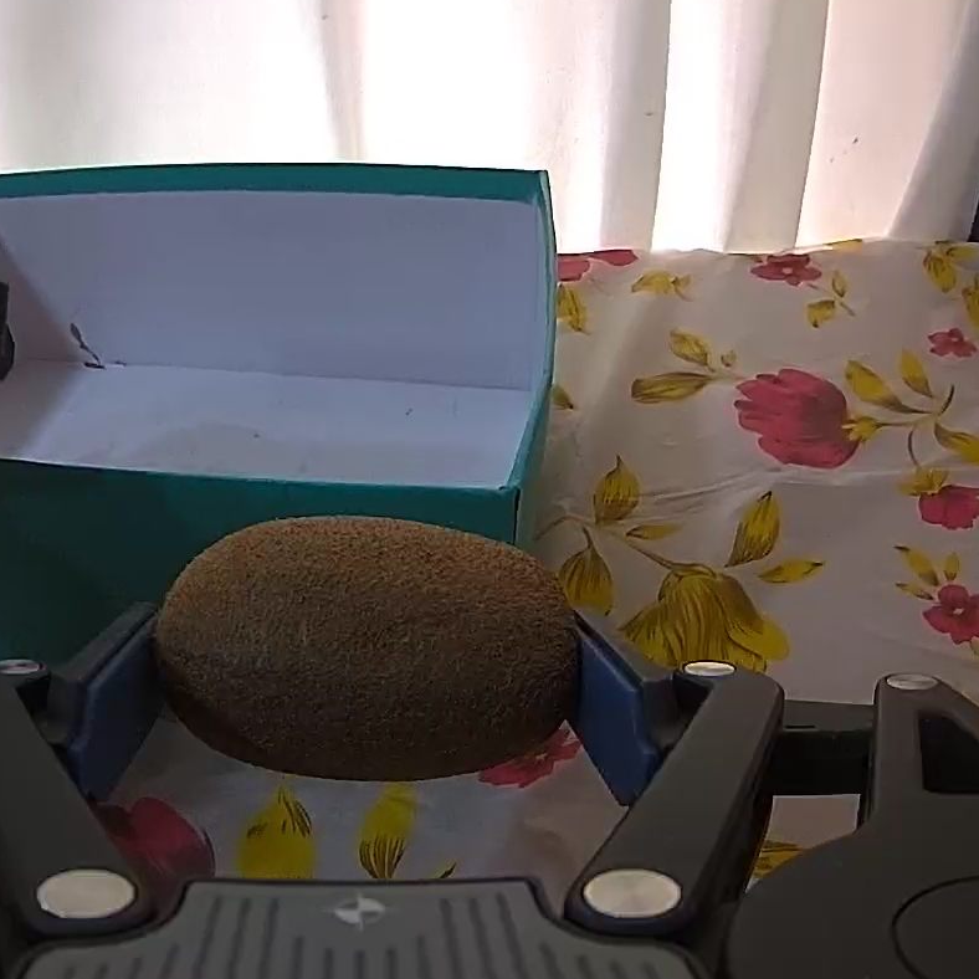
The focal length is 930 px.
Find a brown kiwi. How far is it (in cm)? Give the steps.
Pixel: (365, 641)
Edges: (155, 643), (577, 655)
Size in the image = √((577 − 155)² + (655 − 643)²) = 422 px
True size ≈ 5.6 cm
Distance from the camera = focal length × true size ÷ size in the image = 930 × 5.6 ÷ 422 = 12.3 cm
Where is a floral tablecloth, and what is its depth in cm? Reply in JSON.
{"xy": [906, 511], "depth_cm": 33.8}
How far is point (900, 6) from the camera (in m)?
0.439
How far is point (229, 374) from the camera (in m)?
0.455
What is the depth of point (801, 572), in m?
0.318
